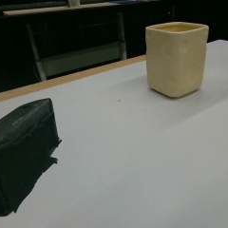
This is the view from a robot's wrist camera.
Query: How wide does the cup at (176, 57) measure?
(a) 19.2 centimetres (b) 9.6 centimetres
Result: (b)
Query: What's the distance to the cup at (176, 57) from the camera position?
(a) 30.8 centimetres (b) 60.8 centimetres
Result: (a)
